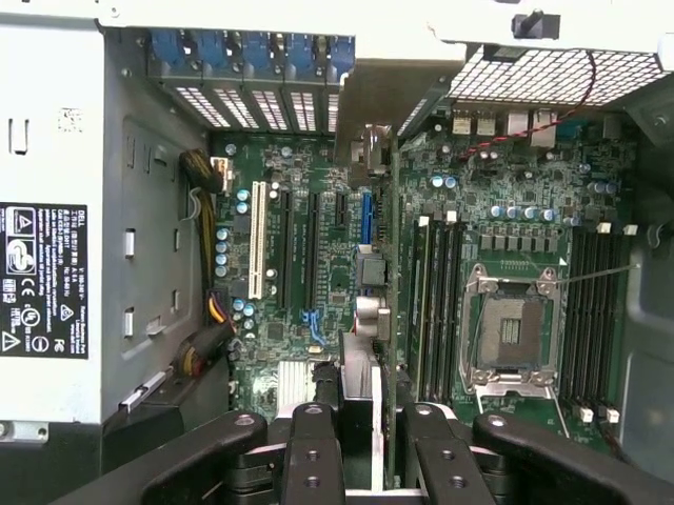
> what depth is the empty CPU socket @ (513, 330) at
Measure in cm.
Around 32.2 centimeters.
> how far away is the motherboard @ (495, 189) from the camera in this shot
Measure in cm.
Around 31.7 centimeters.
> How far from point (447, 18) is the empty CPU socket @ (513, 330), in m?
Around 0.239 meters.
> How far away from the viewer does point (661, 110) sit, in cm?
Around 24.5 centimeters.
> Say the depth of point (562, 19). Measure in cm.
Around 16.4 centimeters.
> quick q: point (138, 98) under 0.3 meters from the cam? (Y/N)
Y.
